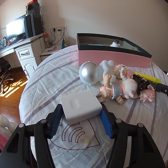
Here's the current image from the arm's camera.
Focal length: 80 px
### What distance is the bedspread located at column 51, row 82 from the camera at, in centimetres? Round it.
16 centimetres.

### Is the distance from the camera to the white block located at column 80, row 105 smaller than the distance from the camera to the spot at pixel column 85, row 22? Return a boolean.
True

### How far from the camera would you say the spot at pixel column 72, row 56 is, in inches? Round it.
10 inches.

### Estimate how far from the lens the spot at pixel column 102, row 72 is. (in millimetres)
143 millimetres.

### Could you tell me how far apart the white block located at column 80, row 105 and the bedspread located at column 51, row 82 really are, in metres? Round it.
0.09 metres.

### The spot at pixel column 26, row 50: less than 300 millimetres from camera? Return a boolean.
False

